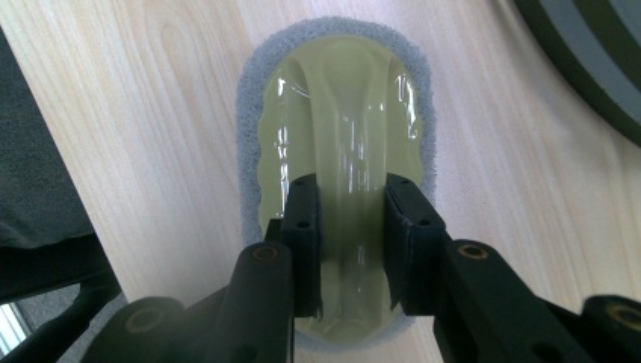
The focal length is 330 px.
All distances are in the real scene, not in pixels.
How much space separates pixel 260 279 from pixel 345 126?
0.047 m

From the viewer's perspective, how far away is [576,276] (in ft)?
0.552

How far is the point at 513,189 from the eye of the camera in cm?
16.2

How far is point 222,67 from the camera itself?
0.155 metres

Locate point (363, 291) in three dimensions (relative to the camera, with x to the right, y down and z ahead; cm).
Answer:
(1.2, 3.1, 9.3)

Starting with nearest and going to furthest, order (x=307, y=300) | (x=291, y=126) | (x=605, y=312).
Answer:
(x=605, y=312)
(x=307, y=300)
(x=291, y=126)

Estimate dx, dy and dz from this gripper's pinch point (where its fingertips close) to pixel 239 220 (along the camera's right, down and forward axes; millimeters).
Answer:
(-49, 13, 53)

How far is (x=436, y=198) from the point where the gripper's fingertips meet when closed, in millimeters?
71

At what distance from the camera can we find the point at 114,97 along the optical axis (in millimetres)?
157

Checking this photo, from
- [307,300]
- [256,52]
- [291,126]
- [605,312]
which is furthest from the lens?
[256,52]

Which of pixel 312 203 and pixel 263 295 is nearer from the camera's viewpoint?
pixel 263 295

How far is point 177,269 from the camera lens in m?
0.170

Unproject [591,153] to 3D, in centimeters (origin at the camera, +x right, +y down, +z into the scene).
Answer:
(13.2, -1.3, 15.9)

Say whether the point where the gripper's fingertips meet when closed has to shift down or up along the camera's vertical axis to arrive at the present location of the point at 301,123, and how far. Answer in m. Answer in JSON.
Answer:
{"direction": "up", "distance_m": 0.024}

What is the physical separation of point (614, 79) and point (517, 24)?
45 mm

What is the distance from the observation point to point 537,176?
0.528ft

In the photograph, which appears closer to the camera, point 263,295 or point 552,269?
point 263,295

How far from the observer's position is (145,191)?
16.4 cm

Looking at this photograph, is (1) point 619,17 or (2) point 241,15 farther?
(2) point 241,15

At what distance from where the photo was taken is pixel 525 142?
0.159 meters

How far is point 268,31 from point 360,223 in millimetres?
108

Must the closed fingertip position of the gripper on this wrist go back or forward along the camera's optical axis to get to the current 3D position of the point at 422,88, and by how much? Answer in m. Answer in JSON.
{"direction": "forward", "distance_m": 0.039}

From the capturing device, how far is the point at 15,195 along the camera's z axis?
0.231m

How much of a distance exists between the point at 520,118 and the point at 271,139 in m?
0.125

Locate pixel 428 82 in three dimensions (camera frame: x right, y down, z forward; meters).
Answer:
(0.051, -0.046, 0.153)

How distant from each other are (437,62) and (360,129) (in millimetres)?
88
